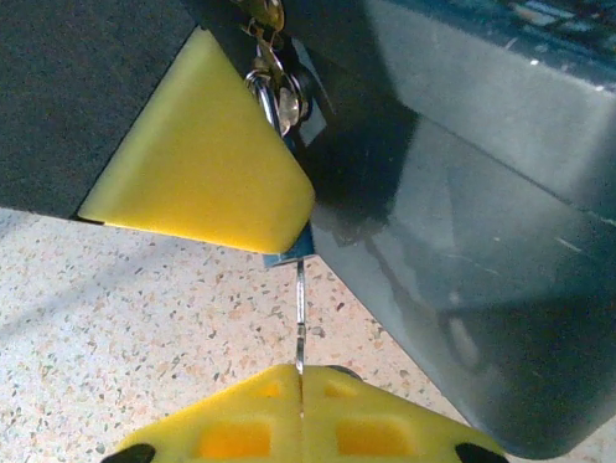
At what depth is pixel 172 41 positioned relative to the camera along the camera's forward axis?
7.6 cm

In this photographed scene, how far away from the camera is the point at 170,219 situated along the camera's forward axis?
82mm

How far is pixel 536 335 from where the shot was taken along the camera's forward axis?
79 millimetres

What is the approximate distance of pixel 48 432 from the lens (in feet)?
0.645

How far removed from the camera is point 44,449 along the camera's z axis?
0.633 ft

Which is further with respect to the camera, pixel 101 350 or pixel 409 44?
pixel 101 350

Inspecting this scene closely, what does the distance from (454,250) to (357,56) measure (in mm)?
37

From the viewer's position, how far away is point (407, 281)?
0.349 feet

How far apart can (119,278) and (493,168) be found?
19.9 cm

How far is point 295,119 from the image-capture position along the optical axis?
109 millimetres

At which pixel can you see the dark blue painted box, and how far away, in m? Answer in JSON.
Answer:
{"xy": [493, 143], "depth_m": 0.061}

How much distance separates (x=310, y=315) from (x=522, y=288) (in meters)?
0.112

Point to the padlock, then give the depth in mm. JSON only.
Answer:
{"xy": [301, 247], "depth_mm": 104}

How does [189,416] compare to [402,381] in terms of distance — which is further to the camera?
[402,381]

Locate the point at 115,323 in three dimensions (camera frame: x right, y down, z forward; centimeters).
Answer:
(-8.5, 4.1, 21.5)

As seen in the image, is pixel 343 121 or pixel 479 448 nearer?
pixel 479 448

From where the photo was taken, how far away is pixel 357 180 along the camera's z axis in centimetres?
10.5

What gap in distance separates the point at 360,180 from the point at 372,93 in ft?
0.077

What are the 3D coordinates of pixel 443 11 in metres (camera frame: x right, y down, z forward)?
(0.017, -0.027, 0.060)

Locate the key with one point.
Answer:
(300, 318)
